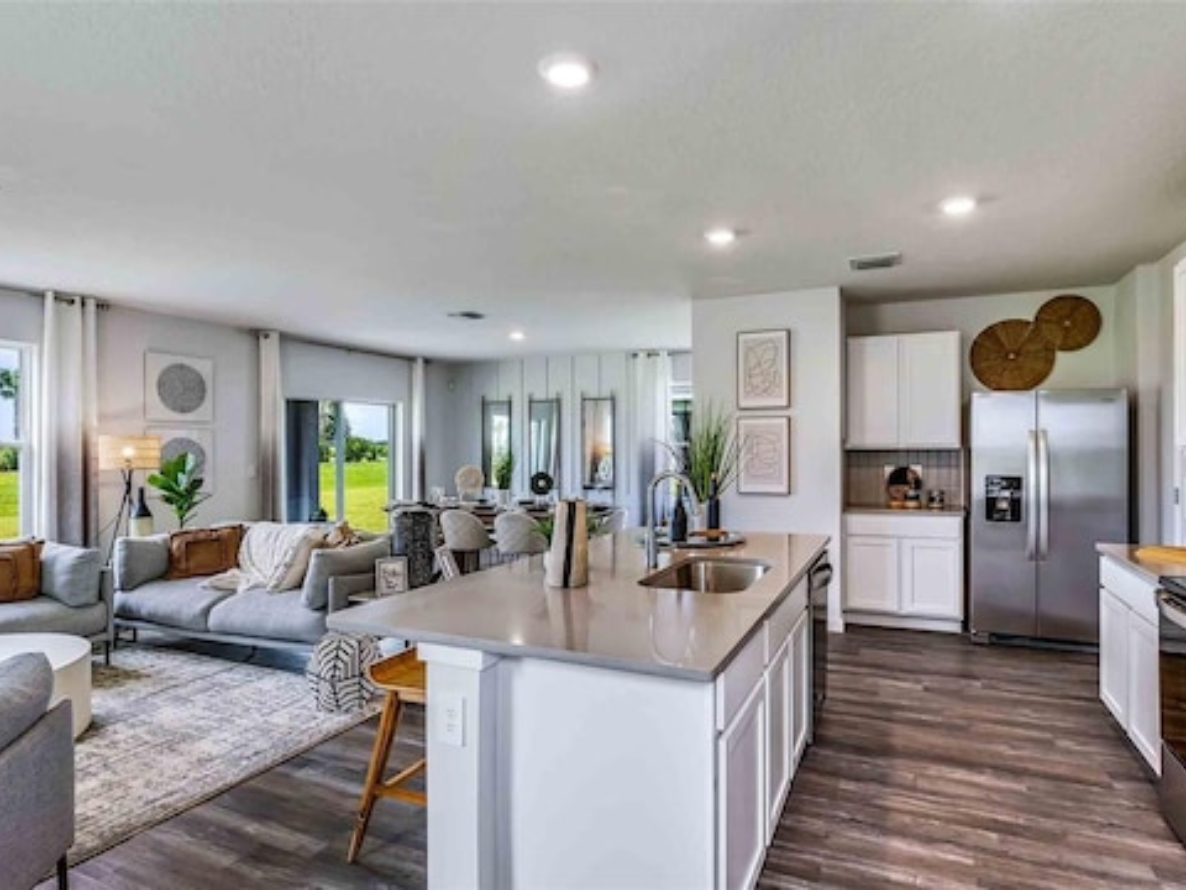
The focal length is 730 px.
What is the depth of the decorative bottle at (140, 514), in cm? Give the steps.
Edges: (141, 485), (141, 536)
Physical size ≈ 39.3 cm
Apparent size = 536 − 485 = 51 px
Depth = focal length × physical size / apparent size = 730 × 39.3 / 51 = 562.5 cm
